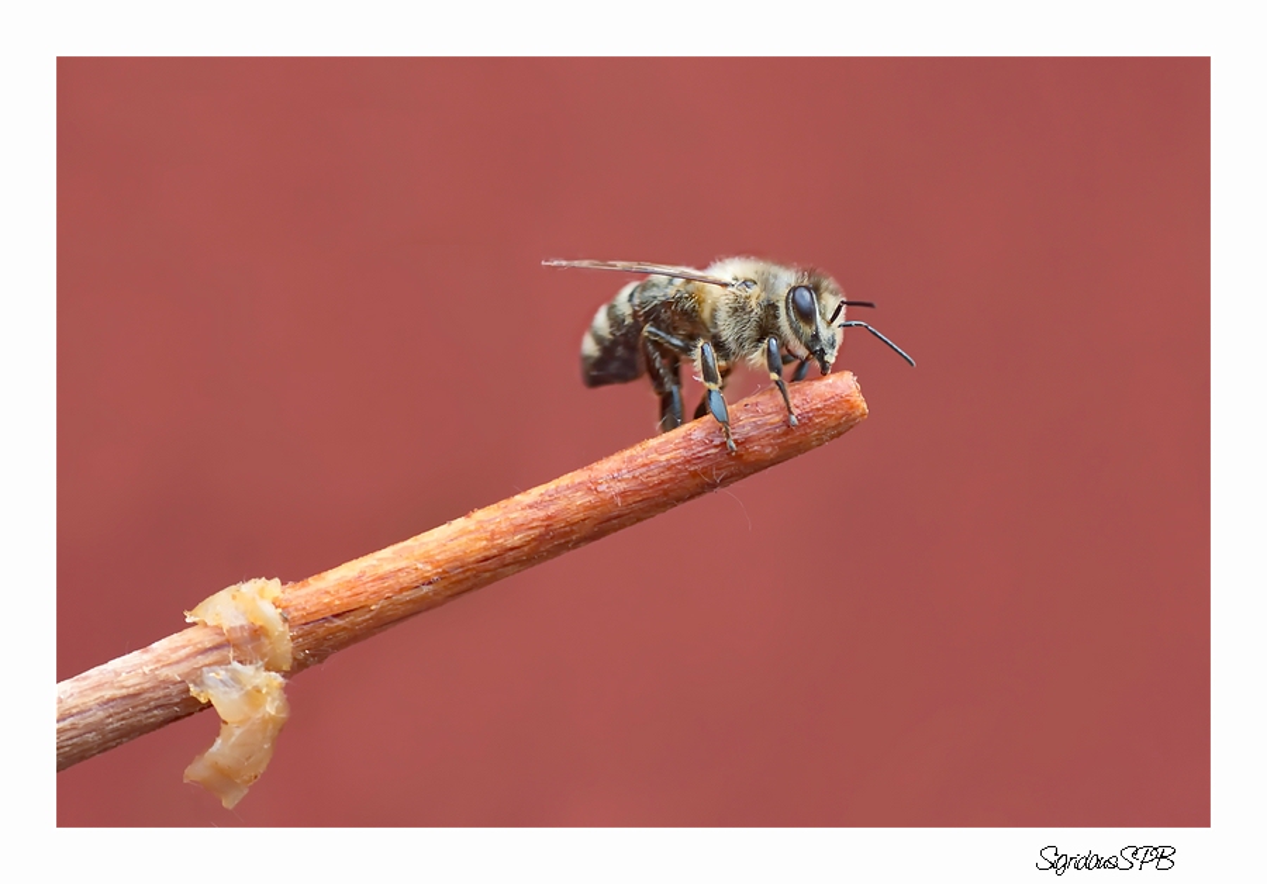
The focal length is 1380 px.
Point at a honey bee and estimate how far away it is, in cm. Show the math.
Position in the image: (714, 328)
Edge pixels: (582, 339), (900, 348)
Size in the image = √((900 - 582)² + (348 - 339)²) = 318 px
True size ≈ 1.6 cm
Depth = focal length × true size / size in the image = 1380 × 1.6 / 318 = 6.9 cm
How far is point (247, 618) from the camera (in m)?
0.05
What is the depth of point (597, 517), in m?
0.05
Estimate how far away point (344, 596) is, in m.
0.05
